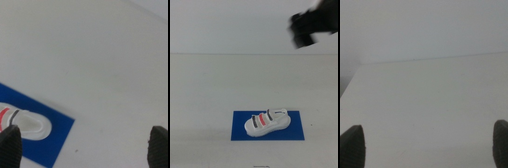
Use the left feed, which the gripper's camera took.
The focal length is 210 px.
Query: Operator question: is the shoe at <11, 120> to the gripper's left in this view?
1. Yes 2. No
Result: 1
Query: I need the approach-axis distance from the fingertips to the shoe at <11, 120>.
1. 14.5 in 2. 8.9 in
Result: 2
